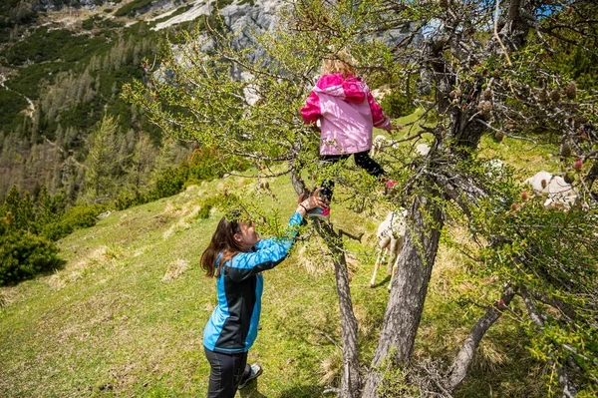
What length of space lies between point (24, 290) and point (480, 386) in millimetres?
13090

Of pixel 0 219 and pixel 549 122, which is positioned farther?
pixel 0 219

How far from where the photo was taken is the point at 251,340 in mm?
3600

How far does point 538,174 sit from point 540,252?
347 inches

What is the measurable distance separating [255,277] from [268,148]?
141cm

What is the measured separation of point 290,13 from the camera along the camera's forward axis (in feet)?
12.5

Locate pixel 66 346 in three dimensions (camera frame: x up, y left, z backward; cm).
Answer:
(-272, 429, -638)

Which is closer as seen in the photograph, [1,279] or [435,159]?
[435,159]

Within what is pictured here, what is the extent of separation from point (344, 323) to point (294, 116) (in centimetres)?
225

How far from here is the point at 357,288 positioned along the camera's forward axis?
6.57 m

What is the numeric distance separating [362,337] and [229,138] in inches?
152

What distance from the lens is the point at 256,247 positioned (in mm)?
3717

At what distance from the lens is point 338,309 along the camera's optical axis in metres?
6.00

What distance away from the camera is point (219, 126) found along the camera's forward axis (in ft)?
10.5

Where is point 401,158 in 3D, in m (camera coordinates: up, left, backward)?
(0.36, -0.90, -3.03)

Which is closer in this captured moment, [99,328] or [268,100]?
[268,100]

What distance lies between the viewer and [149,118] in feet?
10.7

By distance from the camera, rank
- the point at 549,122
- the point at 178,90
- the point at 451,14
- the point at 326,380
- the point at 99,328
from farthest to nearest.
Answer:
1. the point at 99,328
2. the point at 326,380
3. the point at 178,90
4. the point at 451,14
5. the point at 549,122

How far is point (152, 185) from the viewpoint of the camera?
36469 mm

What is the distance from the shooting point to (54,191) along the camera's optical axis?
2995 inches

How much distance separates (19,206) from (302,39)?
1184 inches

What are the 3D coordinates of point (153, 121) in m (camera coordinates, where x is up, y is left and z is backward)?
(0.72, 1.34, -3.19)

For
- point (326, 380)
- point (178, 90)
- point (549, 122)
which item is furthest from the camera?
point (326, 380)
